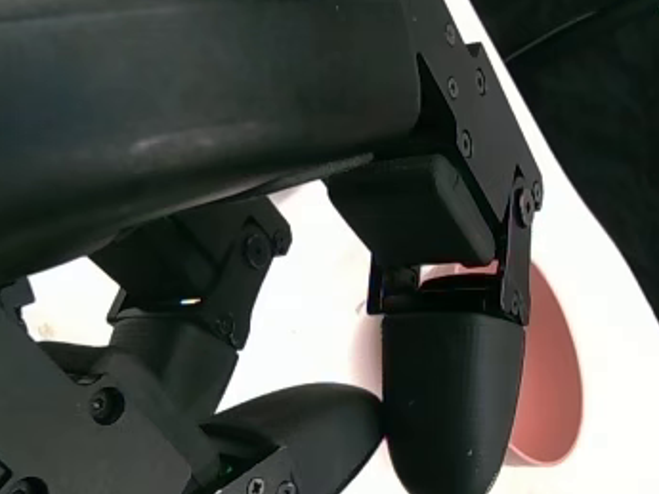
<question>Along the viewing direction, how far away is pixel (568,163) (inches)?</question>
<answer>around 39.4 inches</answer>
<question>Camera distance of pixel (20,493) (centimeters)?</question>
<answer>around 7.8 centimeters</answer>
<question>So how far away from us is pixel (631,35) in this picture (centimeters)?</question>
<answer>around 88.5 centimeters</answer>
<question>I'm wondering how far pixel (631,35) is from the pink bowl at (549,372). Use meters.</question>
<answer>around 0.636 meters</answer>
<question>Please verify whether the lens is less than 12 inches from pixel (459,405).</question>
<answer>yes</answer>
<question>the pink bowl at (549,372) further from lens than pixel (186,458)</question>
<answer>yes</answer>
